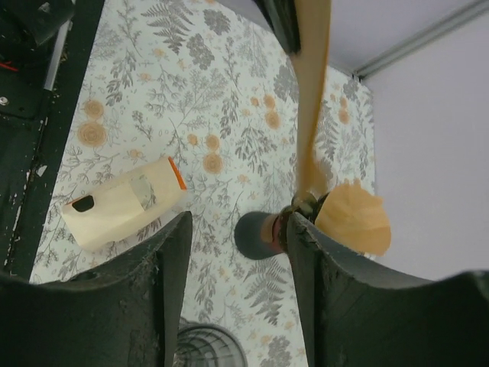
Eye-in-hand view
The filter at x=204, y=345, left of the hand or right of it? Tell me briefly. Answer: With respect to the fingers, the filter at x=204, y=345 is located on the left.
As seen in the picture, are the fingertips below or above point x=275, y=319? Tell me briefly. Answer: In the picture, the fingertips are above point x=275, y=319.
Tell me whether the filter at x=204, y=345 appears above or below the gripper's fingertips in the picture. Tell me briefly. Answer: In the picture, the filter at x=204, y=345 is below the gripper's fingertips.
